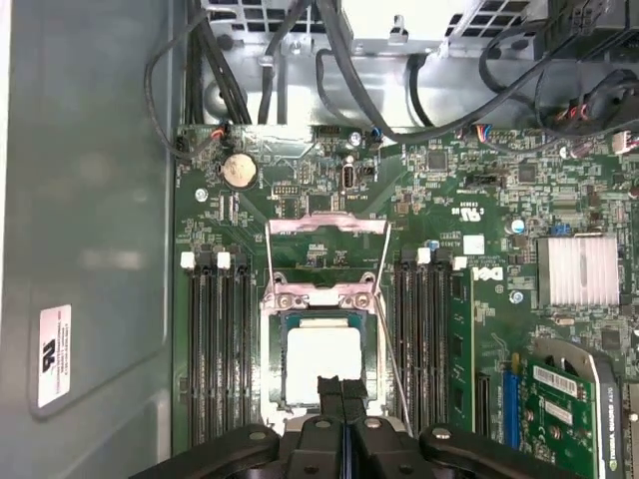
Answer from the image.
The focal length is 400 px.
<question>In this picture, how far from the camera is the cpu near [322, 360]?</question>
<answer>23.1 centimetres.</answer>
<question>In this picture, how far from the camera is pixel [539, 178]?</question>
<answer>25.1 centimetres.</answer>
<question>In this picture, how far from the camera is pixel [513, 211]?</question>
<answer>24.9 centimetres.</answer>
<question>In this picture, how far from the camera is pixel [463, 216]?</question>
<answer>24.8 centimetres.</answer>
<question>In this picture, how far from the camera is pixel [449, 132]?</question>
<answer>25.0 centimetres.</answer>
<question>In this picture, how far from the camera is pixel [360, 28]?</question>
<answer>16.6 centimetres.</answer>
<question>Tell me the distance from the viewpoint to pixel [248, 71].</question>
<answer>26.4 centimetres.</answer>
<question>I'd like the distance from the camera to pixel [39, 291].</question>
<answer>12.1 centimetres.</answer>
